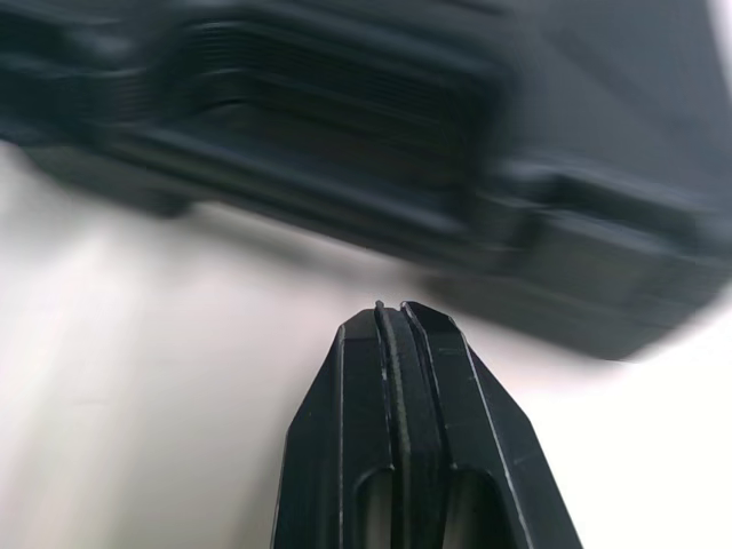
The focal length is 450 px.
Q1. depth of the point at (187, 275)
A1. 13.7 centimeters

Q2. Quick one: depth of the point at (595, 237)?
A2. 9.0 centimeters

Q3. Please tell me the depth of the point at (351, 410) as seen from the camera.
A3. 6.1 centimeters

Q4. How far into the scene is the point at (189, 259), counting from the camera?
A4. 14.0 centimeters

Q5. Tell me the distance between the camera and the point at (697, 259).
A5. 8.8 centimeters

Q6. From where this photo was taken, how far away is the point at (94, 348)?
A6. 12.2 centimeters

